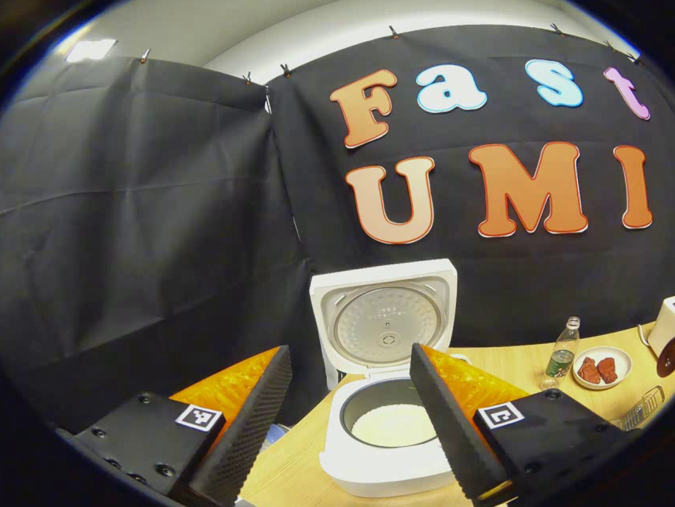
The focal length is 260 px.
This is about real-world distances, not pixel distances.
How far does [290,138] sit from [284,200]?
0.32 meters

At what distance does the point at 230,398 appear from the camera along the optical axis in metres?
0.08

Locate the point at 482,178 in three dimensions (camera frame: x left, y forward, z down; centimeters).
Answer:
(-41.8, 61.5, -24.2)

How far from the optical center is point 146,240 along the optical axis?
1.760 ft

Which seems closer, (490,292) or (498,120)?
(498,120)

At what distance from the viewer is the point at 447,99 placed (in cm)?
61.0

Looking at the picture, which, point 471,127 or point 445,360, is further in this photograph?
point 471,127

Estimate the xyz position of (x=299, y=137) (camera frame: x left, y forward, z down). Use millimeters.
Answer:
(170, 994, -573)

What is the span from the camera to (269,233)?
961mm

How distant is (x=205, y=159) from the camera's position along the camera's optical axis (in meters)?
0.73

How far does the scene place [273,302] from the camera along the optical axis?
37.34 inches

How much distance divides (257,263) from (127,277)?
48.7 cm

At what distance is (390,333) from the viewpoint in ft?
1.39

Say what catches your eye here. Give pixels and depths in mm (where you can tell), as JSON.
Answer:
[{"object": "bottle", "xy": [561, 352]}, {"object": "rice cooker", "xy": [386, 435], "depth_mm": 374}, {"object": "toaster", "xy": [669, 324]}]

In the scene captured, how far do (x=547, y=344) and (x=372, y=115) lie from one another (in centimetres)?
106.0

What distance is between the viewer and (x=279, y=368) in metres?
0.12

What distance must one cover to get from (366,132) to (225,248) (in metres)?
0.67

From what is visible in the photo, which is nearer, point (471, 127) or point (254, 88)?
point (471, 127)
